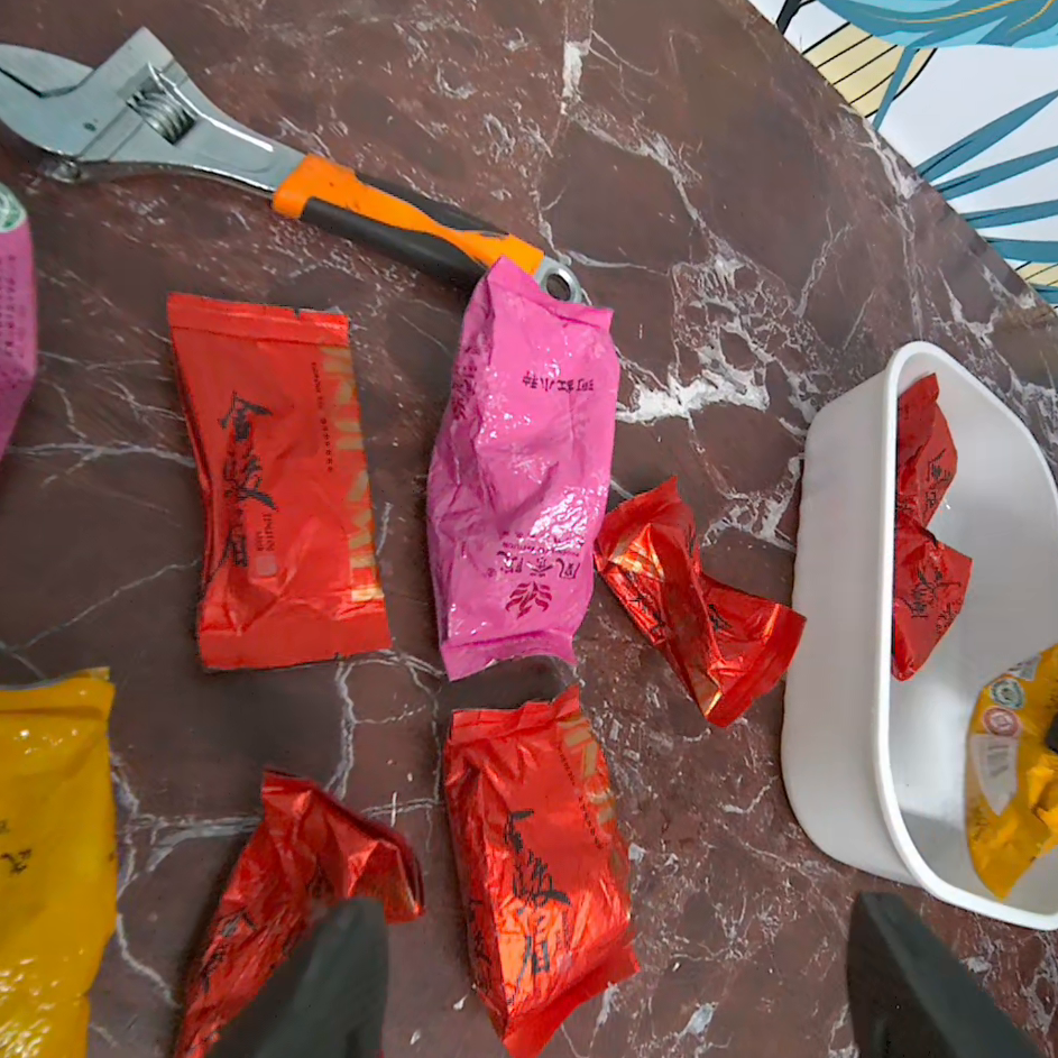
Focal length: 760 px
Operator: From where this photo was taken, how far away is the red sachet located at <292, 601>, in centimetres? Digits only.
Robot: 22.7
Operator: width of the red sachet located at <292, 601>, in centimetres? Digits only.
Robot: 4.7
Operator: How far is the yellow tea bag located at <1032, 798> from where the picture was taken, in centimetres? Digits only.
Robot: 31.8
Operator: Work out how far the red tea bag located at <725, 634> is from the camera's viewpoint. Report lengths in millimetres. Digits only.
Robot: 299
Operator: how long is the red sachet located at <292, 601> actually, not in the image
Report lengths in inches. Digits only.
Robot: 4.2
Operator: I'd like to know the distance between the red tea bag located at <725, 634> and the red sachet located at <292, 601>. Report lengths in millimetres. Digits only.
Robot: 160
